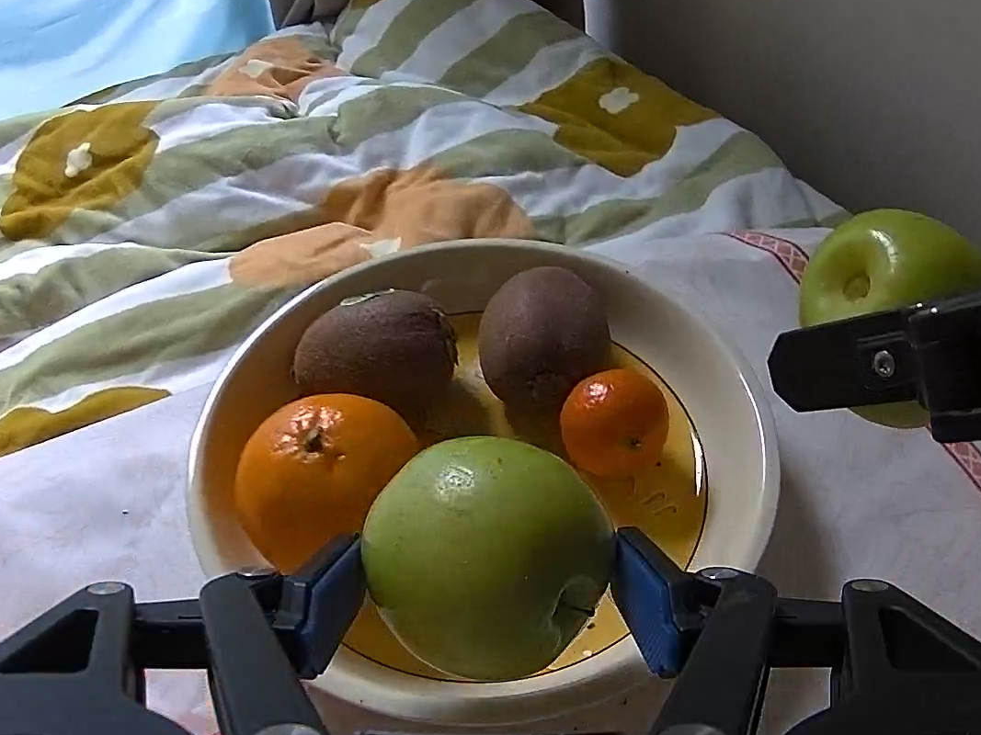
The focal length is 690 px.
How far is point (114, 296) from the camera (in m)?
0.605
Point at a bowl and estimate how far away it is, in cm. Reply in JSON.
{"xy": [740, 396], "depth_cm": 23.3}
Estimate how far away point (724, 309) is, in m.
0.311
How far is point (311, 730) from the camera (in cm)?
6.4
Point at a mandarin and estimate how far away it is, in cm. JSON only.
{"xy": [616, 424], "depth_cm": 22.3}
